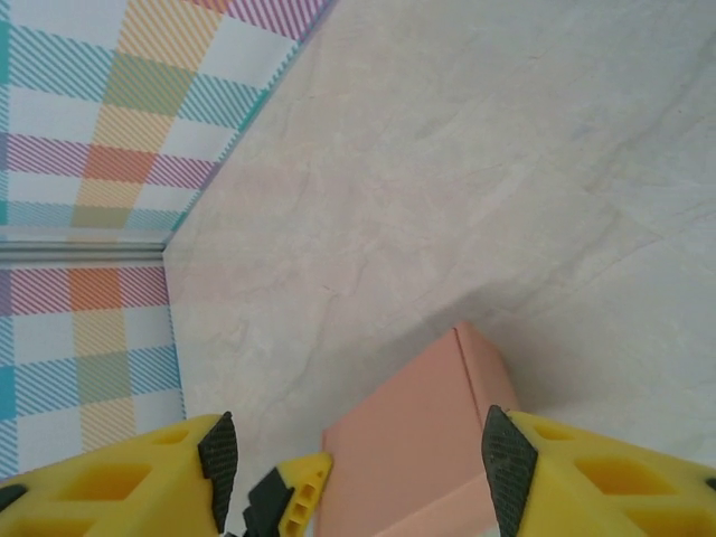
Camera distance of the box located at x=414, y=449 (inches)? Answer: 9.9 in
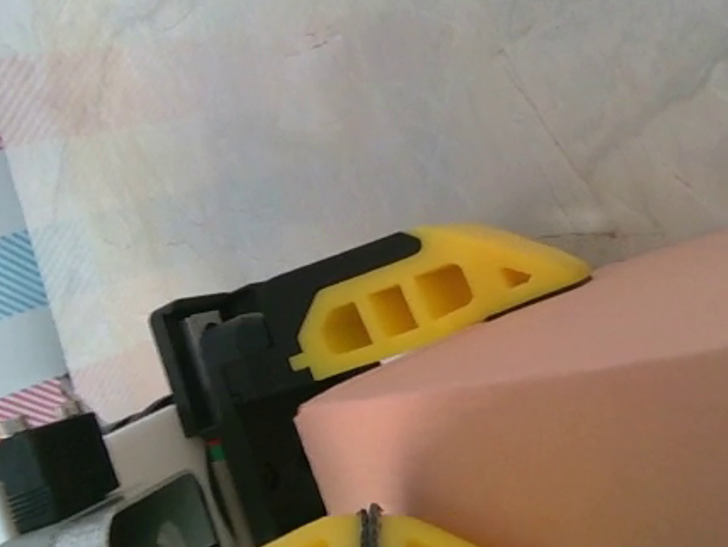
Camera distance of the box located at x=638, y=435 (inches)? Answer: 2.5 in
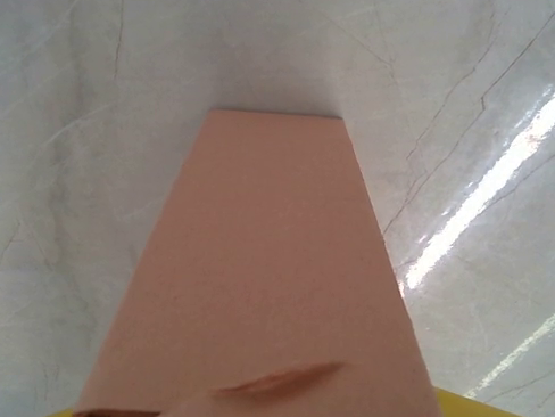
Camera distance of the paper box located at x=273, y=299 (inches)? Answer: 2.7 in
